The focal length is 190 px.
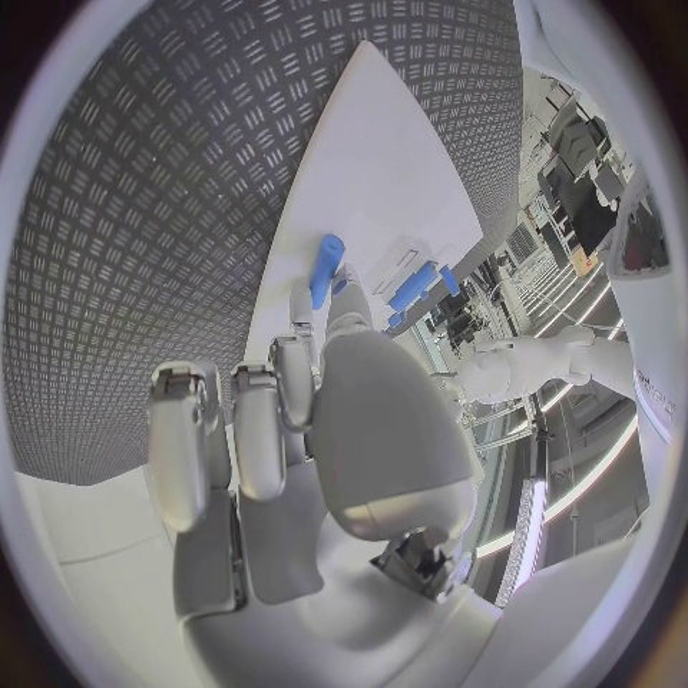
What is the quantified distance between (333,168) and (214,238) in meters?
0.061

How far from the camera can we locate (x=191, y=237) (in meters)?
0.066

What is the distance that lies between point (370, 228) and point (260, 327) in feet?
0.347

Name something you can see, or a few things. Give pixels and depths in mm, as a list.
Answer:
- board [389,159]: 83 mm
- peg [328,271]: 117 mm

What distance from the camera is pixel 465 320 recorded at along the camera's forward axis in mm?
1720

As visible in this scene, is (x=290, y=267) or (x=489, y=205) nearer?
(x=290, y=267)

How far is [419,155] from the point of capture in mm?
87

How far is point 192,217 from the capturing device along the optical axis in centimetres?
6.0

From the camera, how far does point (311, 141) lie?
6.3 centimetres

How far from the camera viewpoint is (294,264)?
11.6 centimetres

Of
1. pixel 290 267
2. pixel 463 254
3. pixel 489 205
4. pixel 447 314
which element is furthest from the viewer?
pixel 447 314

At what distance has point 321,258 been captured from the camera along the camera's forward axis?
0.370 ft

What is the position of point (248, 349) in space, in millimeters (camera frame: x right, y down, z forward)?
(-83, 4, 171)

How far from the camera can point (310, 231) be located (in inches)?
3.98

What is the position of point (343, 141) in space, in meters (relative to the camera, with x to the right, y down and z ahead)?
(0.003, -0.070, 0.066)

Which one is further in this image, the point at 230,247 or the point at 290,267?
the point at 290,267

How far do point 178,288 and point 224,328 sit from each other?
0.052m

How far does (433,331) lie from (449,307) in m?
0.351
